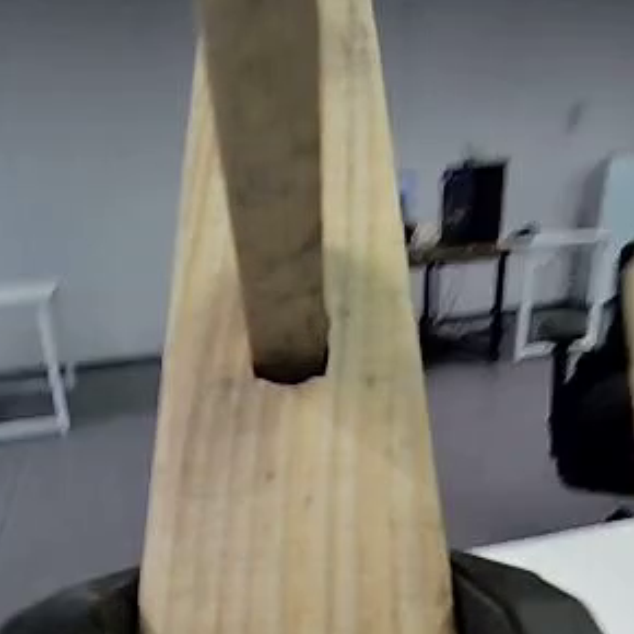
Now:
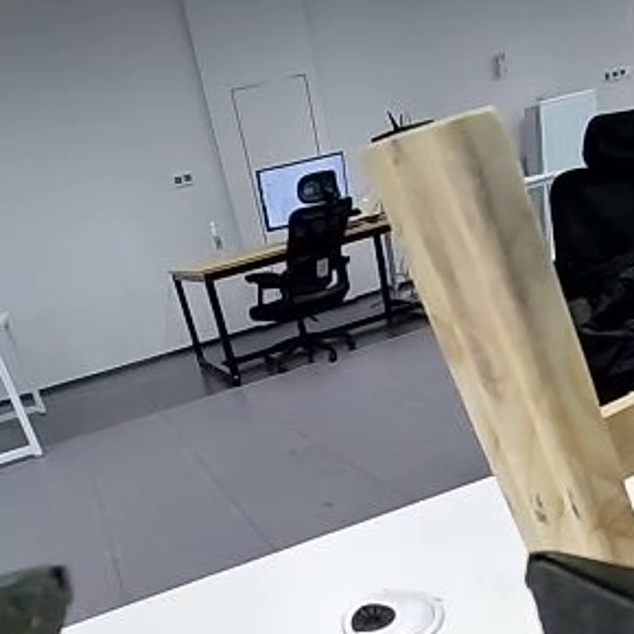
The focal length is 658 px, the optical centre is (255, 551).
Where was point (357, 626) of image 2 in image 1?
out of view
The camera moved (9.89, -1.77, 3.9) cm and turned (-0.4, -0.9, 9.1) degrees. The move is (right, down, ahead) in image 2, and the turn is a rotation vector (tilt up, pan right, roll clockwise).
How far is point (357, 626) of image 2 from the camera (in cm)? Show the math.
Match in image 1: out of view, so can't triangulate
Estimated depth: about 40.8 cm
